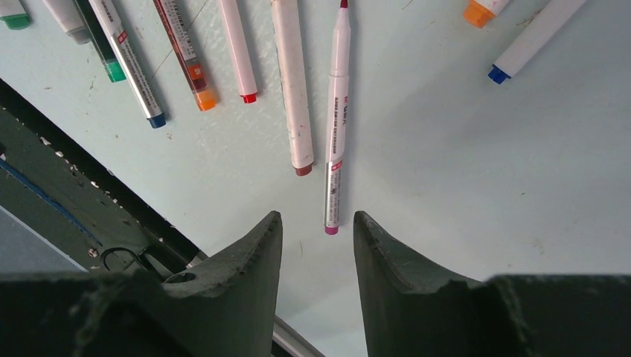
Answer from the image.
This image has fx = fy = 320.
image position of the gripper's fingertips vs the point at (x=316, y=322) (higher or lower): higher
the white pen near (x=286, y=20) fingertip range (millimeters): 91
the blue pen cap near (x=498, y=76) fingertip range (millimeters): 100
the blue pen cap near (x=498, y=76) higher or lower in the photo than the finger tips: higher
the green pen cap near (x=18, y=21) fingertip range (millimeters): 210
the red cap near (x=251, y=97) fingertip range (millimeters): 75
